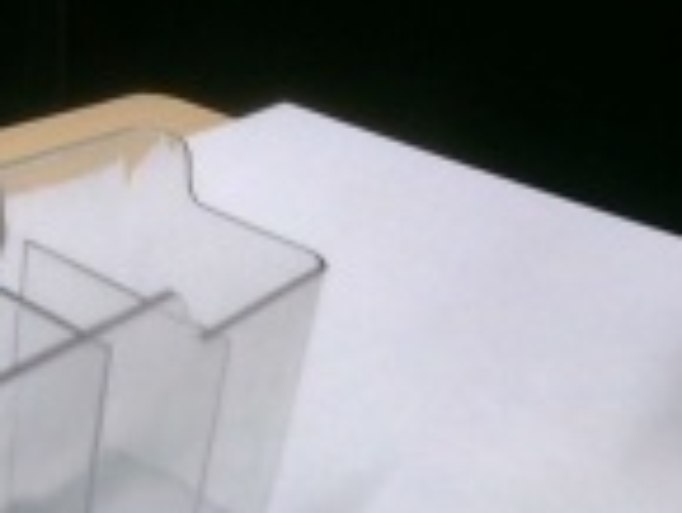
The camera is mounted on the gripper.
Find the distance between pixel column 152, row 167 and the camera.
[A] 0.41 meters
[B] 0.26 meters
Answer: [B] 0.26 meters
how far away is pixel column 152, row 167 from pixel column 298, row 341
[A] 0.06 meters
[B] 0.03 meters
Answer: [A] 0.06 meters
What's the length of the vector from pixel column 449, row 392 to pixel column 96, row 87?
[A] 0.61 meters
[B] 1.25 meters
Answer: [B] 1.25 meters
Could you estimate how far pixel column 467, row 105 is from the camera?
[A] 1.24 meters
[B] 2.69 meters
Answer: [A] 1.24 meters
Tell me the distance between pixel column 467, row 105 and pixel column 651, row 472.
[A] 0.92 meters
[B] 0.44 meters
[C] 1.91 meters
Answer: [A] 0.92 meters
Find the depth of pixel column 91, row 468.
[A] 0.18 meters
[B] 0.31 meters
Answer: [A] 0.18 meters
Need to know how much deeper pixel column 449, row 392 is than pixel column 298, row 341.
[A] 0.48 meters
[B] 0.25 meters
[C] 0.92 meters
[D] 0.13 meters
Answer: [D] 0.13 meters
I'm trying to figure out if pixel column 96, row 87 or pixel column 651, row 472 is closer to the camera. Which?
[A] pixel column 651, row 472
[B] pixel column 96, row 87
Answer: [A] pixel column 651, row 472
